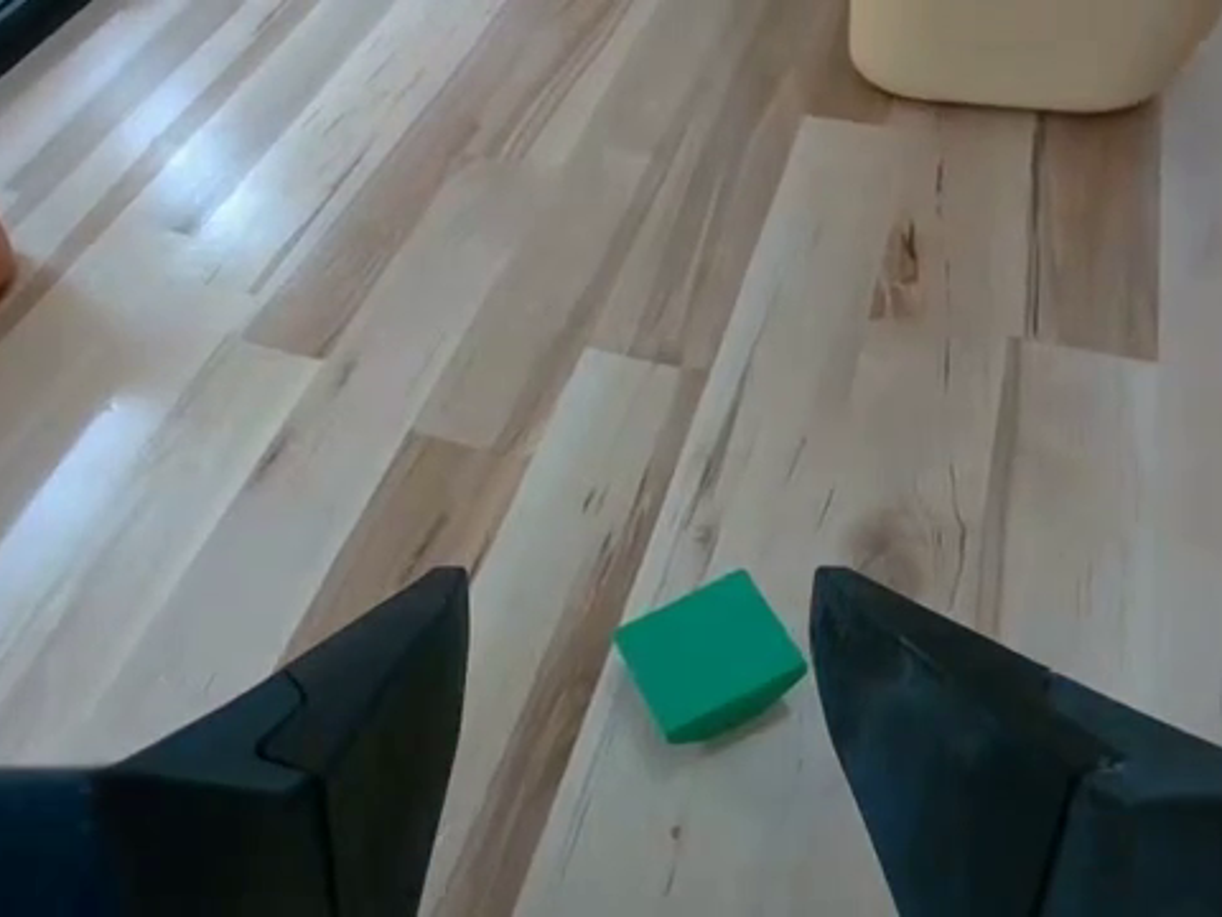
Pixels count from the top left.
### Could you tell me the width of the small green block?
38 millimeters.

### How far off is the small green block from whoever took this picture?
200 millimeters.

